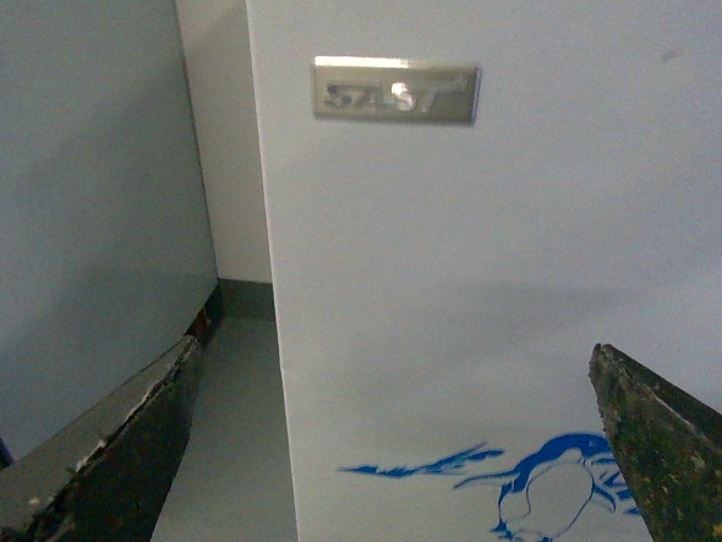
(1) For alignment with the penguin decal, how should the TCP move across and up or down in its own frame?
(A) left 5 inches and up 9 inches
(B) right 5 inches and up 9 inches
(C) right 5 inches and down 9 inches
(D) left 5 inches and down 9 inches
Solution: (C)
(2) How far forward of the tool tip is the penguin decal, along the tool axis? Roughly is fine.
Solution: 5 inches
